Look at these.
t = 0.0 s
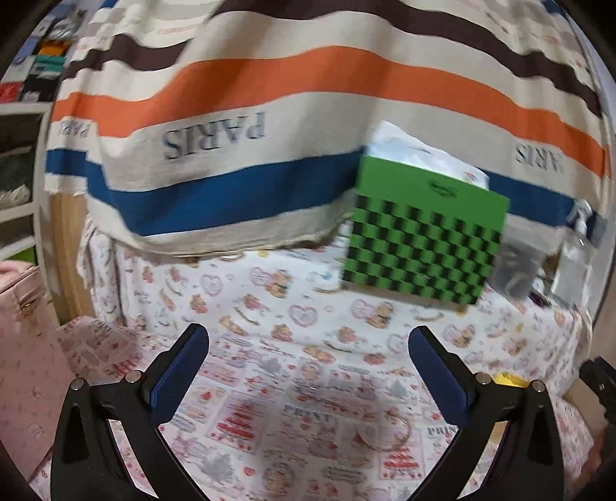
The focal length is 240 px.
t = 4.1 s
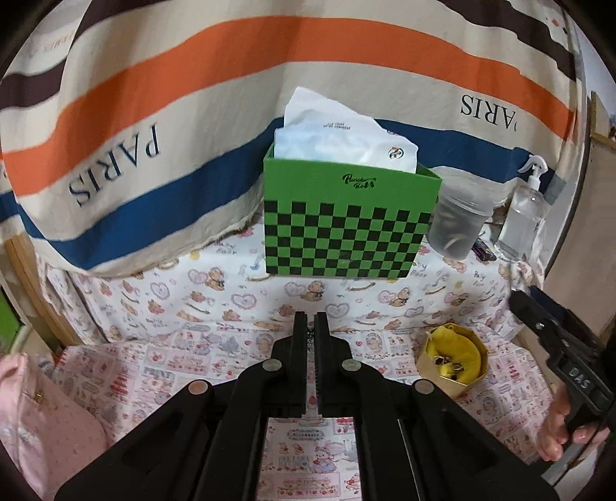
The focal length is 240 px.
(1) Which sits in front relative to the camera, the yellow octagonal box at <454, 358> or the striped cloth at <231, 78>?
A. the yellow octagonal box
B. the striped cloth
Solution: B
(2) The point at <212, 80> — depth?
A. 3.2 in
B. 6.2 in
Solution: B
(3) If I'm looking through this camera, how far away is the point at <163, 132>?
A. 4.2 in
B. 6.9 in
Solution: B
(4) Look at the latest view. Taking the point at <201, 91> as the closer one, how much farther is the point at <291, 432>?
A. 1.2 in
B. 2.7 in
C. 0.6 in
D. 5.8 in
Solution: B
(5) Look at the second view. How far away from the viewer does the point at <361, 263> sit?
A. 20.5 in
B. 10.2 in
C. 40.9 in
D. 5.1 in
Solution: B
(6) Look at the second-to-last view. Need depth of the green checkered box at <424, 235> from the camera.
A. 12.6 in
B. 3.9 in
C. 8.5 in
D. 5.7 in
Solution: C
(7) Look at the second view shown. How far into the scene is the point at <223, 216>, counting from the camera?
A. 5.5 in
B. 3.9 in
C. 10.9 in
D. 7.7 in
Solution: C
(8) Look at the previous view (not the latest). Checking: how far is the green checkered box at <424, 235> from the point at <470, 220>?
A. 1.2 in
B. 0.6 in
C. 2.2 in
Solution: C
